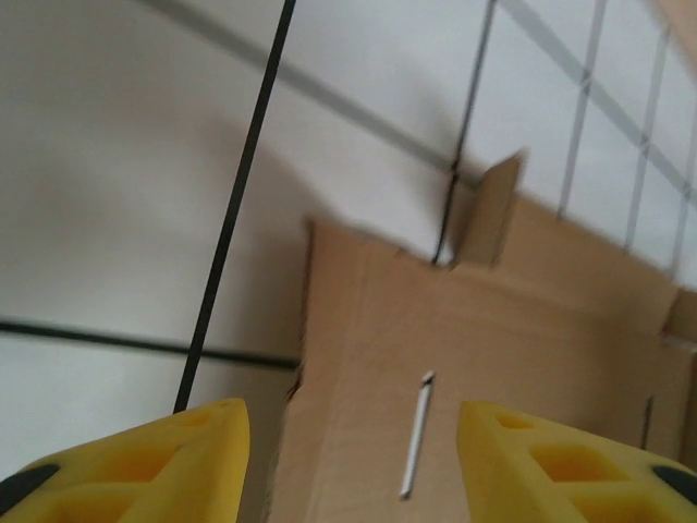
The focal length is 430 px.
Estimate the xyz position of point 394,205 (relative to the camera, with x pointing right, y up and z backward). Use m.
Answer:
(0.021, 0.025, -0.186)

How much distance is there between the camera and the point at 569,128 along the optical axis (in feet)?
0.873

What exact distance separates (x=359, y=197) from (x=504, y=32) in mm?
132

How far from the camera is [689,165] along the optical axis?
15.40 inches

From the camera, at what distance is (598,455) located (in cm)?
6.9

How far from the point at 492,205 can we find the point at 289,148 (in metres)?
0.101

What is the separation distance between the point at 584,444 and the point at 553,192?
8.65 inches

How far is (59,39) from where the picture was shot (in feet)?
0.375

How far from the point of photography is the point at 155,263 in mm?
131

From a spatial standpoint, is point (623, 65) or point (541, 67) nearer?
point (541, 67)

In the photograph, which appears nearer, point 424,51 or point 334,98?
point 334,98

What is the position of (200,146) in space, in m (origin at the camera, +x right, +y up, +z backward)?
(-0.046, 0.038, -0.137)

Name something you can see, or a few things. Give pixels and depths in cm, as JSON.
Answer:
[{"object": "paper box", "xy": [490, 328], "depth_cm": 23.0}, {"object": "desk", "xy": [132, 163], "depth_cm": 12.6}]

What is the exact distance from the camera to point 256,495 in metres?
0.154

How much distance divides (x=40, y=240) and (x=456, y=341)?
175mm

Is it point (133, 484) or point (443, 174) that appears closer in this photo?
point (133, 484)

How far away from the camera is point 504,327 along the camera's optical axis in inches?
9.32

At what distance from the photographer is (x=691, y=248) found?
40.5cm
